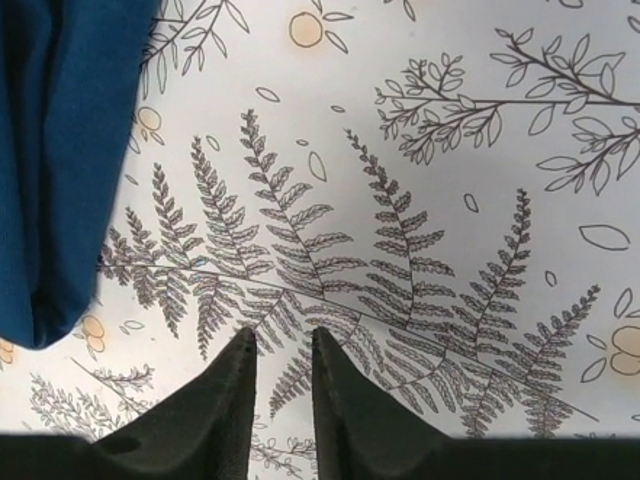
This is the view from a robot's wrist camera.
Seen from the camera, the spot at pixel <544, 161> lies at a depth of 12.8 centimeters.
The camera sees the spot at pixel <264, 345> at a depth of 18.1 centimeters.
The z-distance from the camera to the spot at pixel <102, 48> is 15.0 centimeters.
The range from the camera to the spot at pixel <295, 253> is 16.3 centimeters.
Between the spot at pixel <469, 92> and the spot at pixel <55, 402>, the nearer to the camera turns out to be the spot at pixel <469, 92>.
